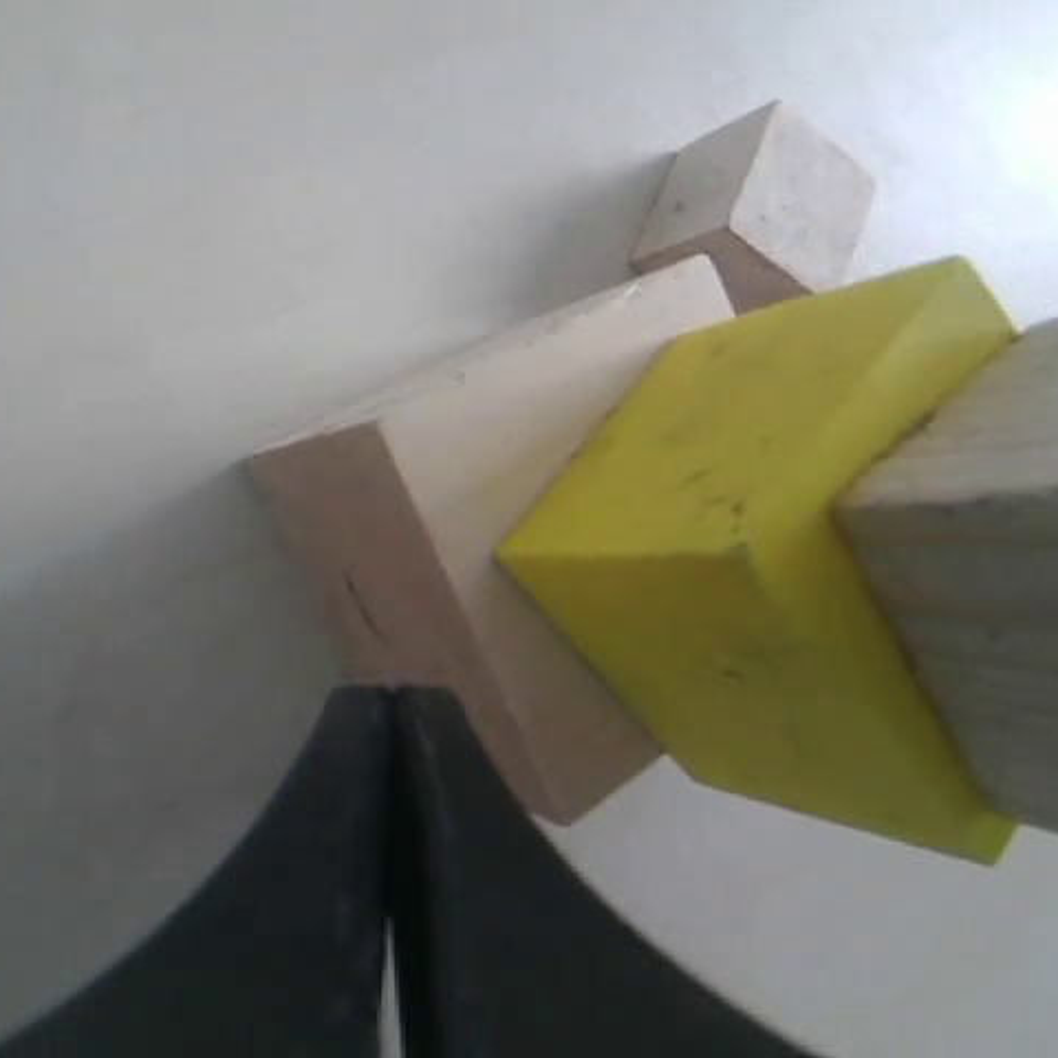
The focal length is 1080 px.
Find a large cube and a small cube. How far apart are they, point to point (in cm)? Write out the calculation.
Large cube: pixel (439, 530), depth ≈ 18.3 cm
Small cube: pixel (757, 197), depth ≈ 26.9 cm
Gap in the image plane ≈ 11.3 cm
Depth gap = 26.9 − 18.3 = 8.6 cm
Distance = √(gap in the image plane² + depth gap²) = √(11.3² + 8.6²) = 14.2 cm
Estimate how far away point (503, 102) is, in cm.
28.7
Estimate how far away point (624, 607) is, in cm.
16.3
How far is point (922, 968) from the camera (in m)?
0.325
